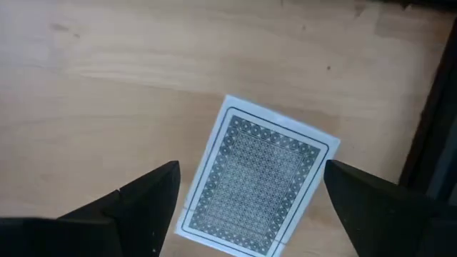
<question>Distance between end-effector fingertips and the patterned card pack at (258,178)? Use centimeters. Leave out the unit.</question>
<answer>2.7</answer>
